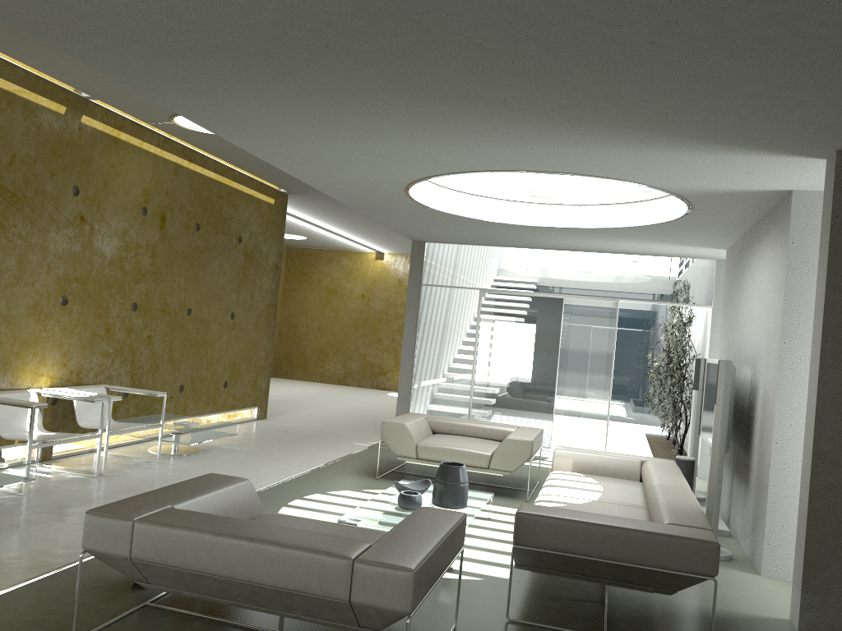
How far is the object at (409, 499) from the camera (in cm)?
520.8
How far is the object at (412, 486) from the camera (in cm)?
560.4
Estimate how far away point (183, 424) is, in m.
7.404
